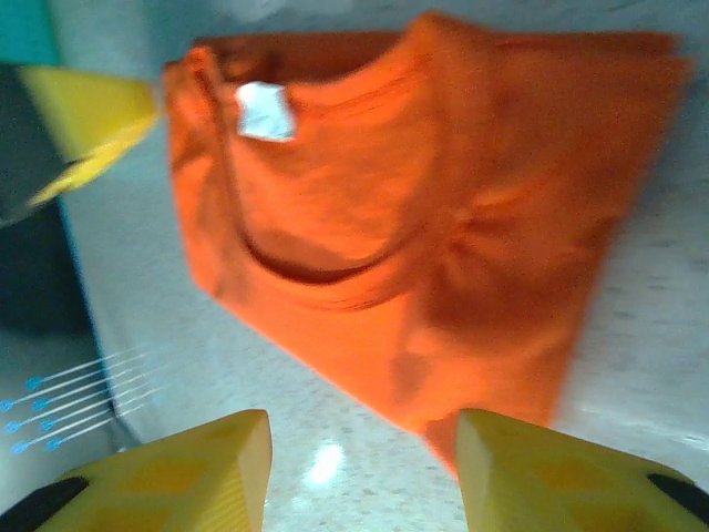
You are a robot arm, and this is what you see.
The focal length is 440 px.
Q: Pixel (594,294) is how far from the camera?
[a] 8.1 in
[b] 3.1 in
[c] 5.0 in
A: c
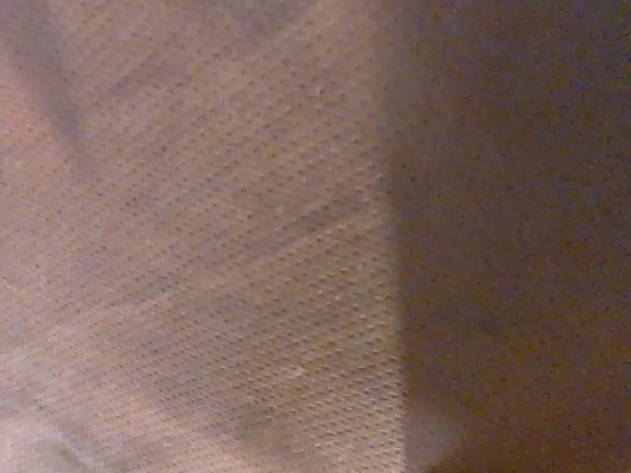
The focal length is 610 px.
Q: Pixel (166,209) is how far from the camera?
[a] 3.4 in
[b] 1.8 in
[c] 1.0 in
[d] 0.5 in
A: a
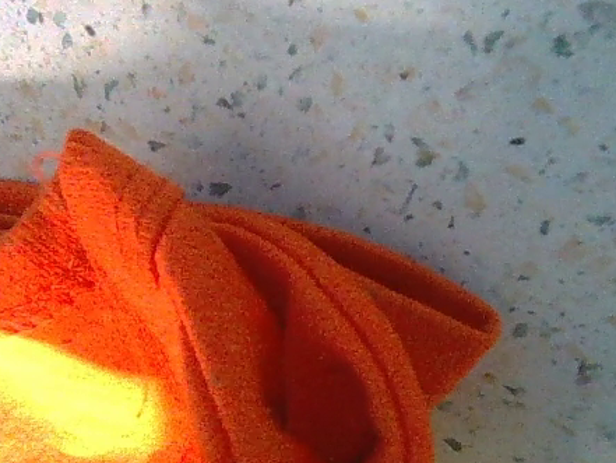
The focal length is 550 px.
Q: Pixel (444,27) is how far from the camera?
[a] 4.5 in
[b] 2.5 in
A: b
